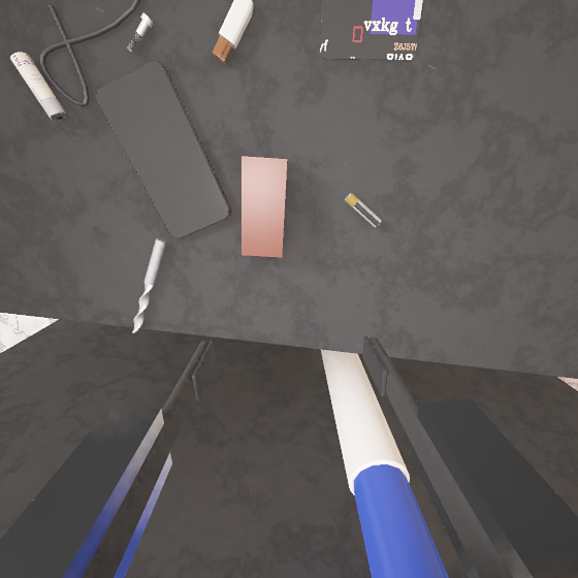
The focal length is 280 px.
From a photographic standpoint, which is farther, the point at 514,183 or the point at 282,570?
the point at 282,570

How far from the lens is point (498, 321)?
1.131 ft

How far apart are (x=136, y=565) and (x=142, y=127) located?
21.20 inches

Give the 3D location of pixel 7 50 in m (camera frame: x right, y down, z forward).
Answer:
(-0.251, -0.213, 0.249)

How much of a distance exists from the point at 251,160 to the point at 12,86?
0.232m

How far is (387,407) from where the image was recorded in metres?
0.729

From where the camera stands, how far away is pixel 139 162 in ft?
0.897

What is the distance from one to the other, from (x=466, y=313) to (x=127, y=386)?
2.366 ft

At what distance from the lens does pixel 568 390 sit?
0.921 metres

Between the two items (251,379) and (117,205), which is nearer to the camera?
(117,205)

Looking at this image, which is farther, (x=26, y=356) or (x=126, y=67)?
(x=26, y=356)

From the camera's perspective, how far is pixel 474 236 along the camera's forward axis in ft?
1.013

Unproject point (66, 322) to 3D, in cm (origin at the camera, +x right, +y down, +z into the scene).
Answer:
(-71.4, 10.8, 89.6)

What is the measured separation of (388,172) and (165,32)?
23.9 centimetres

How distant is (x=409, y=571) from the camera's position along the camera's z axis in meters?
0.279

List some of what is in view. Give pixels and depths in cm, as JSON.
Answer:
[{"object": "card", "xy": [370, 29], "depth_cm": 24.5}, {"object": "plug", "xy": [233, 29], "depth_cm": 23.6}, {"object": "block", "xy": [262, 205], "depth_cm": 26.8}, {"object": "battery", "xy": [362, 210], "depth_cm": 28.8}, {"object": "phone", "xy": [164, 149], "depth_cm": 26.9}, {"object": "bolt", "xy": [140, 31], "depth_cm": 23.9}]

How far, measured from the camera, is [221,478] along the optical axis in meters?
0.498

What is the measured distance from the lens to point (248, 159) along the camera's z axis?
9.99 inches
